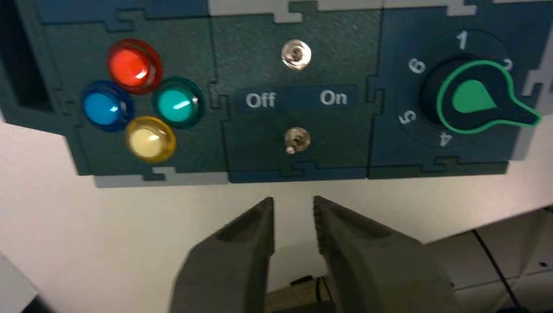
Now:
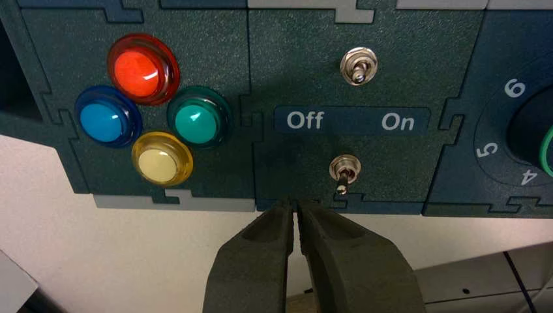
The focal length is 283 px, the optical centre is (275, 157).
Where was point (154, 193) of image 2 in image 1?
[144, 171]
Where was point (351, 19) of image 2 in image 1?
[286, 20]
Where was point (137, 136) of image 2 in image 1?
[130, 120]
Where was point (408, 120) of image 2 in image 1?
[341, 95]
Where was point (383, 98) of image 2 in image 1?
[319, 79]
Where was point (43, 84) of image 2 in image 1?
[56, 82]
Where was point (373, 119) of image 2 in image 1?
[313, 96]
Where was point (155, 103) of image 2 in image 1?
[143, 92]
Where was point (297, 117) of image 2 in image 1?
[254, 97]
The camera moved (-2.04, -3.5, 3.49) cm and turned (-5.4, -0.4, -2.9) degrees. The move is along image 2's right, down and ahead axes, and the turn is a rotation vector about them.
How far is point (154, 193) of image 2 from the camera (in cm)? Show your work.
Match in image 1: (144, 171)
Lens distortion: small
Corrected for the turn = (144, 171) rotated by (5.4, 0.4, 2.9) degrees = (146, 138)
Disparity in y = 138 - 193 = -55 px
Pixels from centre = 138 - 157 = -19 px
Depth = (focal length · move down - pixels from centre · move ahead) / disparity = (283 · (-3.5) - (-19) · 3.49) / (-55) = (-990.5 - (-66.31)) / (-55) = -924.19 / (-55) = 16.8 cm
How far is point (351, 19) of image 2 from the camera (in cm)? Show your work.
Match in image 1: (286, 20)
Lens distortion: small
Corrected for the turn = (286, 20) rotated by (5.4, 0.4, 2.9) degrees = (297, -14)
Disparity in x = 297 - 351 = -54 px
Pixels from centre = 297 - 275 = 22 px
Depth = (focal length · move right - pixels from centre · move ahead) / disparity = (283 · (-2.04) - 22 · 3.49) / (-54) = (-577.32 - 76.78) / (-54) = -654.1 / (-54) = 12.1 cm
